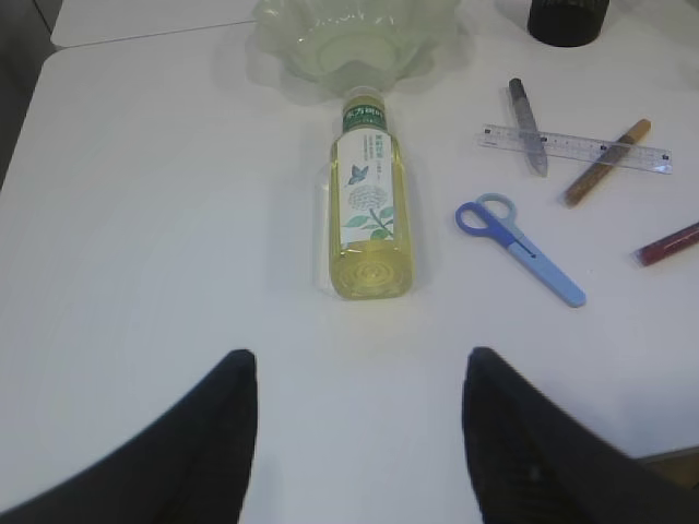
Which of the bottle @ (369, 201) and the spot at (560, 103) is the camera farther from? Answer: That would be the spot at (560, 103).
Which of the spot at (227, 69) and the spot at (404, 486) is the camera farther from? Answer: That would be the spot at (227, 69).
Find the distance between the spot at (283, 389) and the camera. I need it in cm. Answer: Close to 37.2 cm.
Please report the distance between the lens and the spot at (440, 309). I need it in cm. Answer: The spot at (440, 309) sits about 40.2 cm away.
what's the real distance the bottle @ (369, 201) to the spot at (350, 311)
I need it in cm. Answer: Looks like 8.5 cm.
